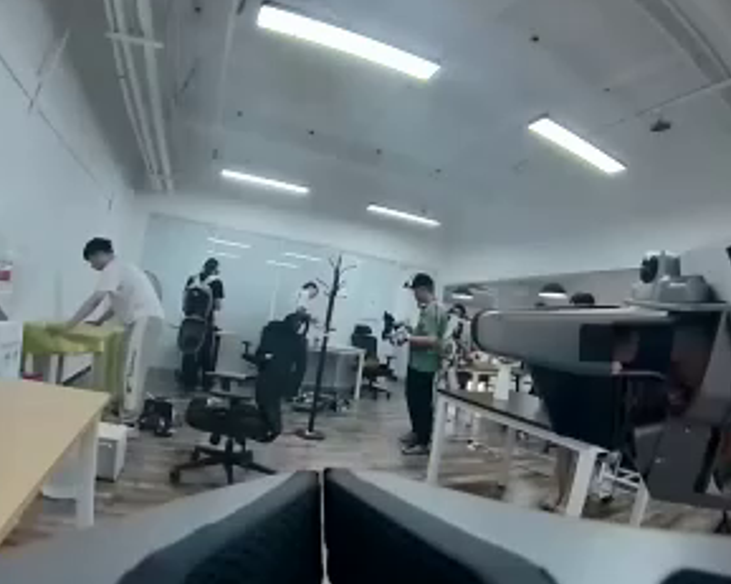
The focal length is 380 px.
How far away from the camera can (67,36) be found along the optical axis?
1.781 metres

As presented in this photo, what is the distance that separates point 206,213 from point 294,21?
11.629ft

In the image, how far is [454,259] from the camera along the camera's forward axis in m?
5.934

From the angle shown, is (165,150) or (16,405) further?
(165,150)

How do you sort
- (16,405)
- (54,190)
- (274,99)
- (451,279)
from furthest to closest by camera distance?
(451,279) → (274,99) → (54,190) → (16,405)

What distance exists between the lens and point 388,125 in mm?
4697

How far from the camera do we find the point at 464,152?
511.4 cm

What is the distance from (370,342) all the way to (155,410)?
126.34 inches

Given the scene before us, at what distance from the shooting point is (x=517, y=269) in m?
5.228

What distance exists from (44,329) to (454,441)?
380.2 centimetres

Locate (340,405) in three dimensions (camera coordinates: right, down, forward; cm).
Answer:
(-30.0, 143.6, 468.6)

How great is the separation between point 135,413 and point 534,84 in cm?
483.4

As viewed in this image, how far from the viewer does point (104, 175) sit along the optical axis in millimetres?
3437

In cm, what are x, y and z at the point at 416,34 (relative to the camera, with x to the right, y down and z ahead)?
(51.3, -231.7, 304.7)

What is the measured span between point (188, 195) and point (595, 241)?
549.0 centimetres

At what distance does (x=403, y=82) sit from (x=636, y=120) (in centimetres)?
268.5

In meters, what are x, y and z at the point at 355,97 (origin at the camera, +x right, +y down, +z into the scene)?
(-0.076, -2.266, 4.126)

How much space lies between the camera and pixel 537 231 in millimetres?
5159

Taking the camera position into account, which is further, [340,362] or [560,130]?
[340,362]

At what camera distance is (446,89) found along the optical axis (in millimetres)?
3820

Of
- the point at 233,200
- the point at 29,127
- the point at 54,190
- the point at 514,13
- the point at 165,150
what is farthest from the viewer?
the point at 233,200

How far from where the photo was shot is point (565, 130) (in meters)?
2.842

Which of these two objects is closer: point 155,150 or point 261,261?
point 155,150
